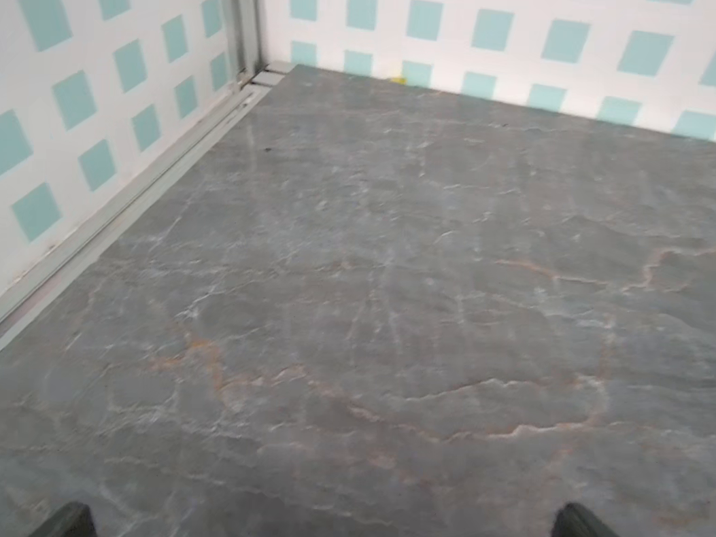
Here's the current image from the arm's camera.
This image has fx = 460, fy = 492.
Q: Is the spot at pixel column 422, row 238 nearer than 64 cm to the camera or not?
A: Yes
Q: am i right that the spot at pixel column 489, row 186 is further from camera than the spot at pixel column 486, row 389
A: Yes
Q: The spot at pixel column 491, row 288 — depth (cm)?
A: ~25.4 cm
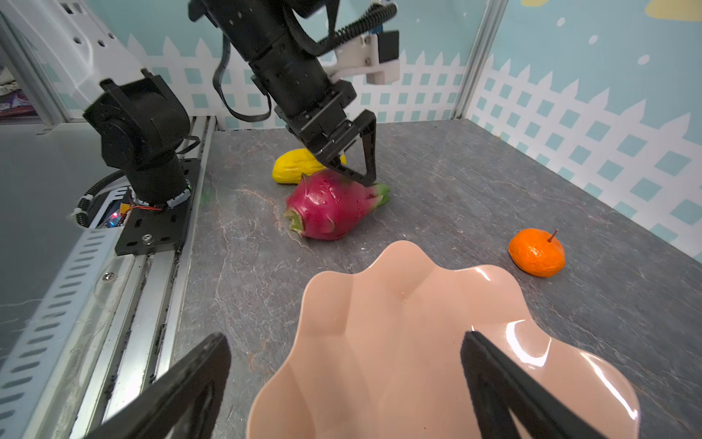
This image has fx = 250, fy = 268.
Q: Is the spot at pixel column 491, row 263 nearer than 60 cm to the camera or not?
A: Yes
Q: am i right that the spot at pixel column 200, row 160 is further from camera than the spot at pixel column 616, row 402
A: Yes
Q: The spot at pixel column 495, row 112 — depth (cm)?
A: ~70.1 cm
